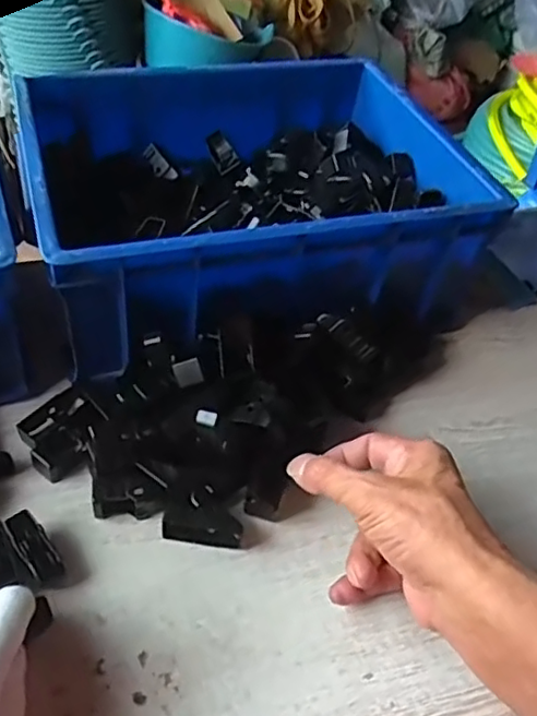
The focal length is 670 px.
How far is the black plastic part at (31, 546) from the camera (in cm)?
39.5
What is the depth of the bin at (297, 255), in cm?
55.6
